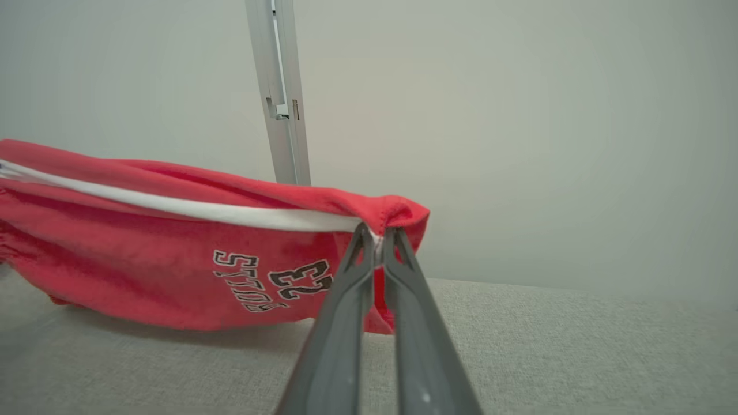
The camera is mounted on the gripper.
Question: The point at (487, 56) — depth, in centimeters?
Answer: around 42 cm

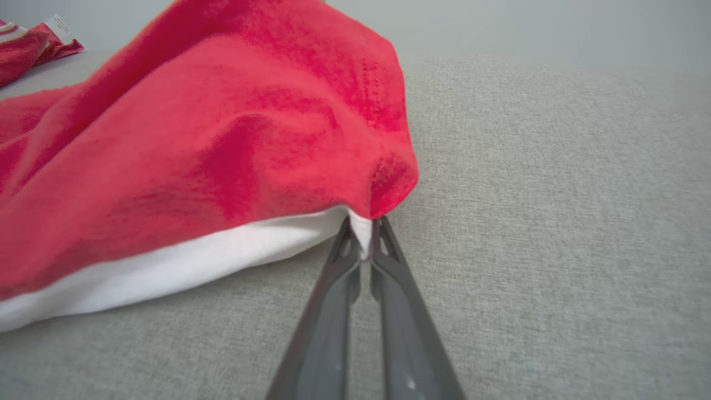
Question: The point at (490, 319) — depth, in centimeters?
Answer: around 11 cm

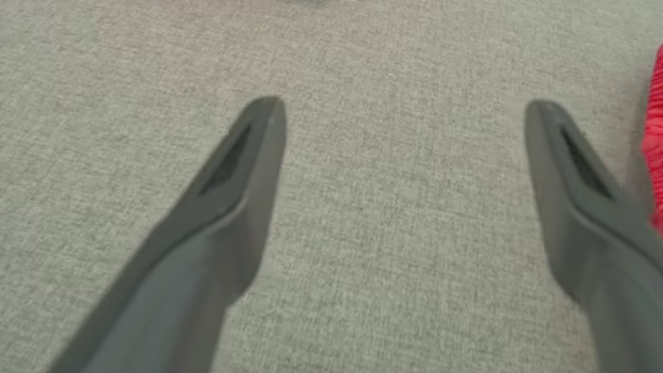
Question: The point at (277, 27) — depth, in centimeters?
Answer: around 27 cm

